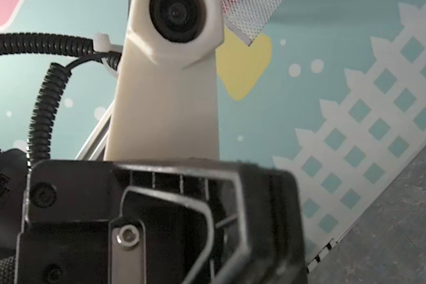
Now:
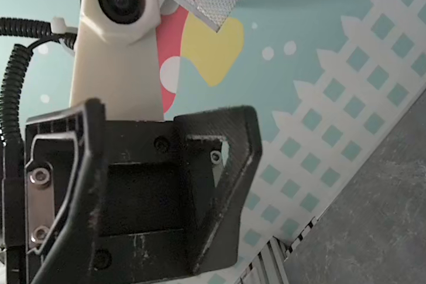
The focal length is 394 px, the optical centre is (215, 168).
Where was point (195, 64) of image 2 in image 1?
[222, 76]
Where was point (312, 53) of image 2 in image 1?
[339, 72]
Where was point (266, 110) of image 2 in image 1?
[290, 128]
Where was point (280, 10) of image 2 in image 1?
[310, 28]
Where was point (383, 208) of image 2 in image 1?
[409, 235]
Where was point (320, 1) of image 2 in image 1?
[350, 21]
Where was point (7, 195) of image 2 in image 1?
moved
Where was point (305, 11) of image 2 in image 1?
[335, 30]
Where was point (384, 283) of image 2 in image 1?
out of view
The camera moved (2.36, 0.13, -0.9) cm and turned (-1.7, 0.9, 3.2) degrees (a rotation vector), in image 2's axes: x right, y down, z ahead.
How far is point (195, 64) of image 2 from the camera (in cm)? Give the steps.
Same point in image 1: (222, 76)
Lens distortion: small, but non-square pixels can throw off triangulation
Depth by eye ≈ 65.2 cm
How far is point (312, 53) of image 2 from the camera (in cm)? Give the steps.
Same point in image 1: (339, 72)
Lens distortion: small, but non-square pixels can throw off triangulation
Depth by eye ≈ 65.9 cm
